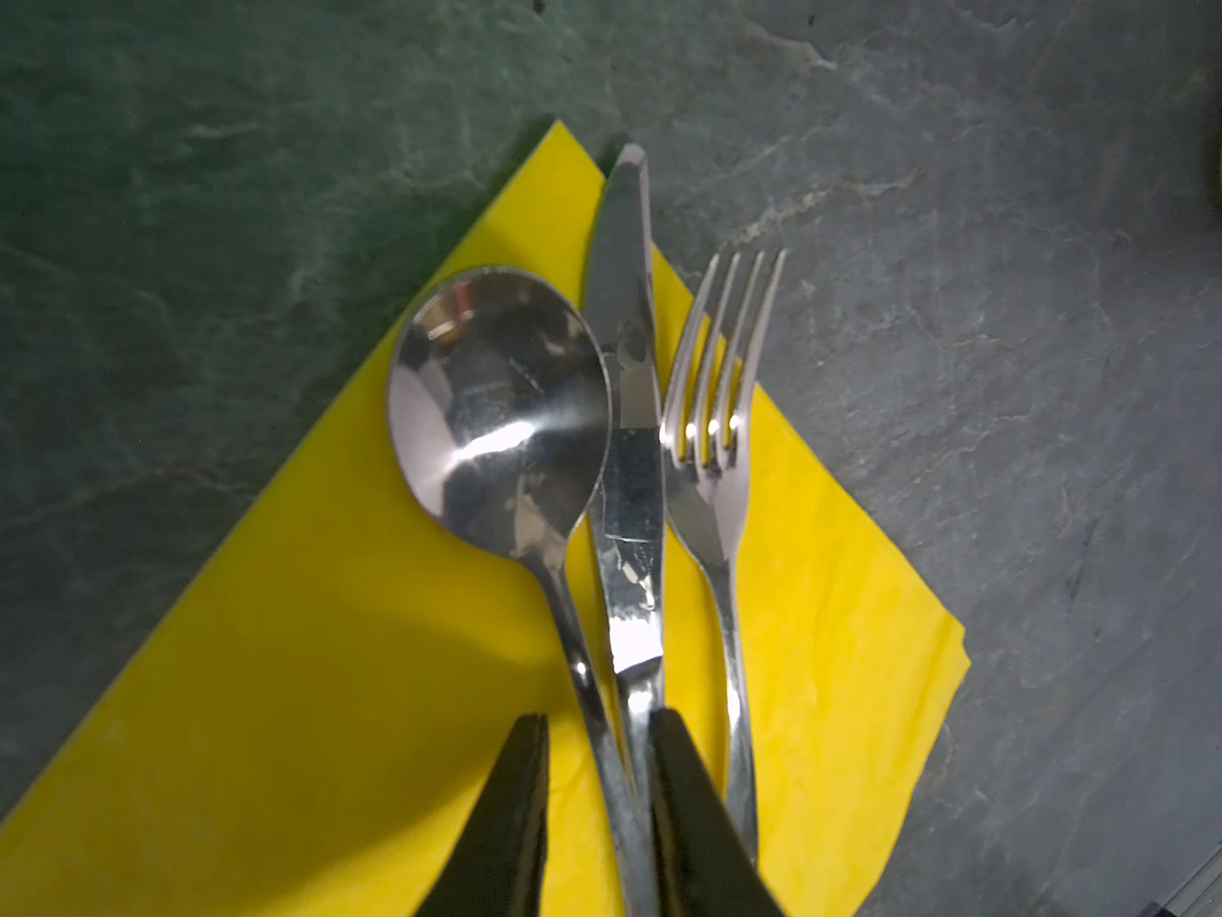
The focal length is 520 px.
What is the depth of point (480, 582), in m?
0.092
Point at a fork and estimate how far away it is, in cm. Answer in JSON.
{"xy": [709, 396], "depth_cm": 10.7}
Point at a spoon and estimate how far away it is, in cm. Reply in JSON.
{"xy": [499, 387], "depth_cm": 7.8}
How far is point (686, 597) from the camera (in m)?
0.112
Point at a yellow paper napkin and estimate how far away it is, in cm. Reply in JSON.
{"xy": [266, 778], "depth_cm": 8.2}
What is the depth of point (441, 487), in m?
0.079
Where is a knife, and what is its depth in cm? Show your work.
Position in the image: (627, 510)
Edge pixels: (611, 170), (642, 821)
Size in the image = √((642 − 611)² + (821 − 170)²) = 652 px
Real size ≈ 12.1 cm
Distance from the camera = focal length × real size / size in the image = 520 × 12.1 / 652 = 9.7 cm
